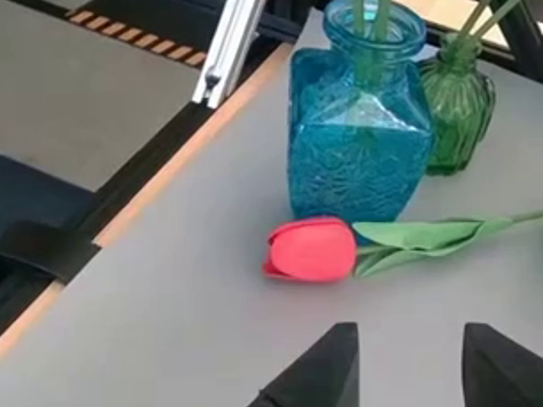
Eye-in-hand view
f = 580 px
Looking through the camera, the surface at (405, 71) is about 262 mm away.
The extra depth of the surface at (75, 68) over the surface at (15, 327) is 1592 mm.
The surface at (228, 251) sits 318 mm from the camera.
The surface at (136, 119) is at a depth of 1712 mm.
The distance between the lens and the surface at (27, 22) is 2051 mm.
